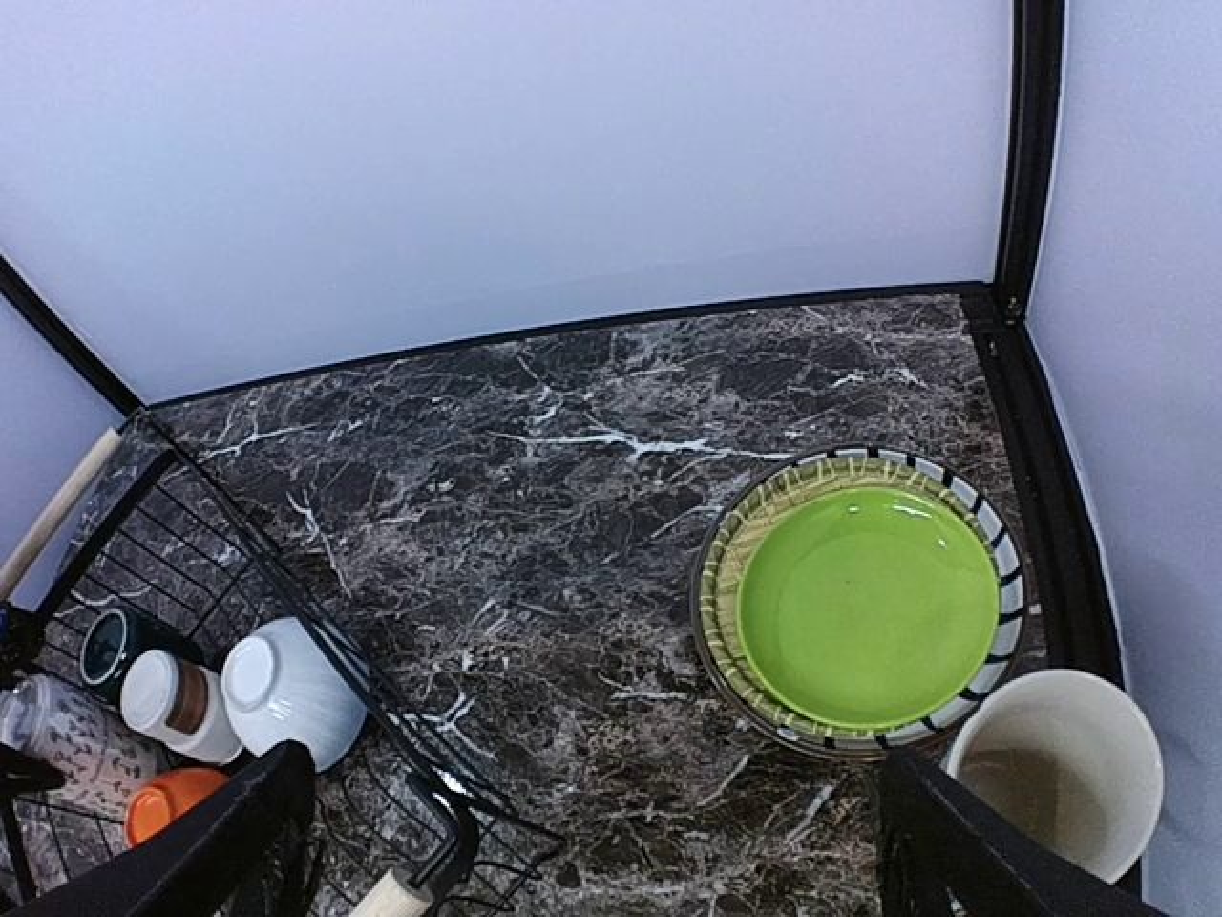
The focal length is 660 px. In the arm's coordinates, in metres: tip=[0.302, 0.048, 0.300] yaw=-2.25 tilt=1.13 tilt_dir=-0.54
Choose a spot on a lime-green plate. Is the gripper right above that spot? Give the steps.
Lime-green plate: pixel (867, 593)
Going straight down, the gripper lands at: (748, 858)
Error right in the image ≈ 0.086 m
Error up in the image ≈ 0.137 m
Image right, in the arm's axes = (cos(yaw), sin(yaw)) = (cos(-2.25), sin(-2.25)) = (-0.628, -0.778)
Image up, in the arm's axes = (-sin(yaw), cos(yaw)) = (0.778, -0.628)
Move = error right × image right + error up × image up = 0.086 × (-0.628, -0.778) + 0.137 × (0.778, -0.628) = (0.053, -0.153) m
Target = tip + move = (0.302, 0.048) + (0.053, -0.153) = (0.355, -0.105) m
Length of the move = √(0.053² + (-0.153)²) = 0.162 m
Lined up (within 0.02 m)? 0.162 ≥ 0.02, so no
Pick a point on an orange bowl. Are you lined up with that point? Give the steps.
Orange bowl: pixel (176, 791)
Going straight down, the gripper lands at: (748, 858)
Error right in the image ≈ -0.383 m
Error up in the image ≈ 0.020 m
Image right, in the arm's axes = (cos(yaw), sin(yaw)) = (cos(-2.25), sin(-2.25)) = (-0.628, -0.778)
Image up, in the arm's axes = (-sin(yaw), cos(yaw)) = (0.778, -0.628)
Move = error right × image right + error up × image up = -0.383 × (-0.628, -0.778) + 0.020 × (0.778, -0.628) = (0.256, 0.285) m
Target = tip + move = (0.302, 0.048) + (0.256, 0.285) = (0.558, 0.333) m
Length of the move = √(0.256² + 0.285²) = 0.383 m
Lined up (within 0.02 m)? 0.383 ≥ 0.02, so no
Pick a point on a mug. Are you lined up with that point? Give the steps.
Mug: pixel (1058, 749)
Going straight down, the gripper lands at: (748, 858)
Error right in the image ≈ 0.163 m
Error up in the image ≈ 0.019 m
Image right, in the arm's axes = (cos(yaw), sin(yaw)) = (cos(-2.25), sin(-2.25)) = (-0.628, -0.778)
Image up, in the arm's axes = (-sin(yaw), cos(yaw)) = (0.778, -0.628)
Move = error right × image right + error up × image up = 0.163 × (-0.628, -0.778) + 0.019 × (0.778, -0.628) = (-0.088, -0.139) m
Target = tip + move = (0.302, 0.048) + (-0.088, -0.139) = (0.214, -0.091) m
Length of the move = √((-0.088)² + (-0.139)²) = 0.165 m
Lined up (within 0.02 m)? 0.165 ≥ 0.02, so no
